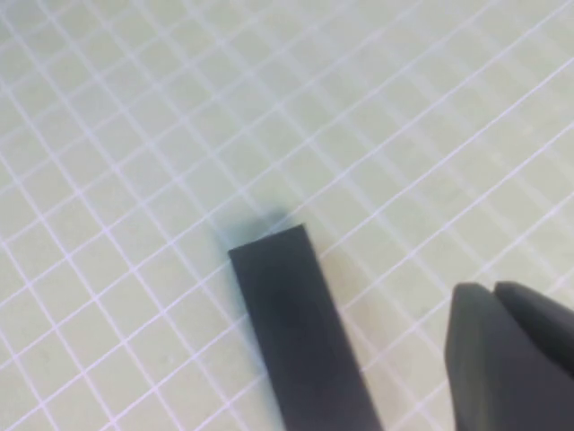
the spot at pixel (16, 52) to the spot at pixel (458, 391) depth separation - 478 millimetres.
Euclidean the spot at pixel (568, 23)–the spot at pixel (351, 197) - 293 millimetres.
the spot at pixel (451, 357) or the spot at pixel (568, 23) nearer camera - The spot at pixel (451, 357).
